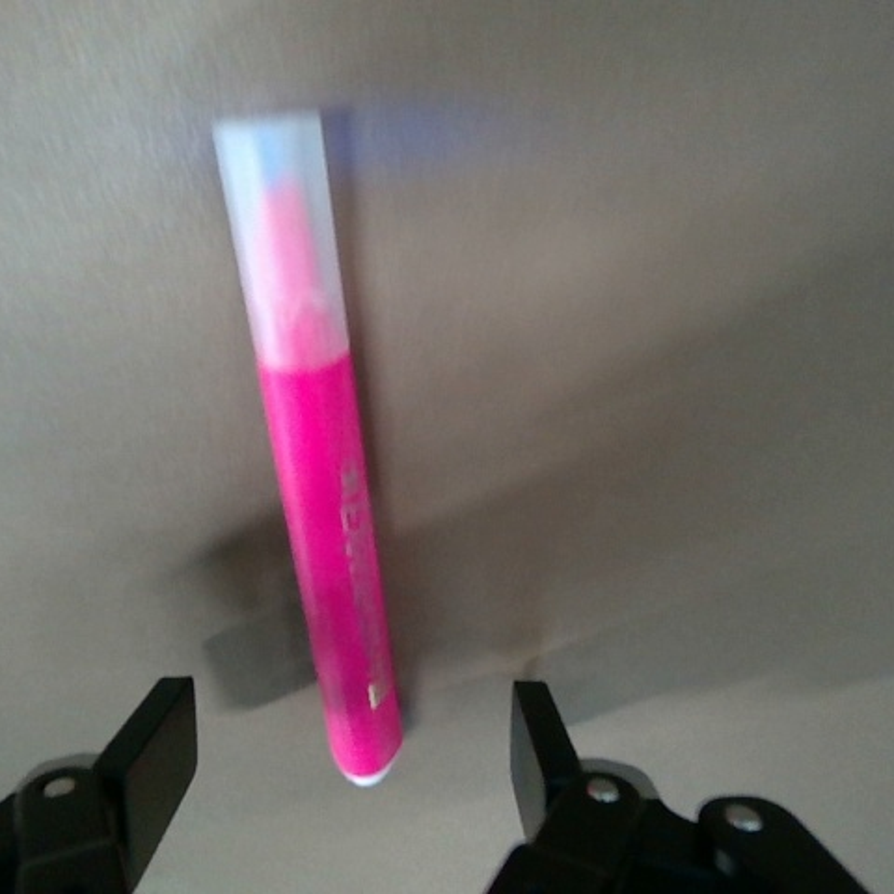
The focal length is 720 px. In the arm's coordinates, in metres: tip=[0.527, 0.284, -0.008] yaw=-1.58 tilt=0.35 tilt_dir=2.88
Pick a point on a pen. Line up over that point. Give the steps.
Pen: pixel (319, 447)
Where the gripper would land: (359, 712)
Offset right in the image ≈ -0.003 m
Offset up in the image ≈ 0.072 m
Image right, in the arm's axes = (cos(yaw), sin(yaw)) = (cos(-1.58), sin(-1.58)) = (-0.009, -1.000)
Image up, in the arm's axes = (-sin(yaw), cos(yaw)) = (1.000, -0.009)
Move = offset right × image right + offset up × image up = -0.003 × (-0.009, -1.000) + 0.072 × (1.000, -0.009) = (0.072, 0.002) m
Target = tip + move = (0.527, 0.284) + (0.072, 0.002) = (0.599, 0.286) m
Distance to move = √(0.072² + 0.002²) = 0.072 m
Lined up to begin with (within 0.02 m)? 0.072 ≥ 0.02, so no
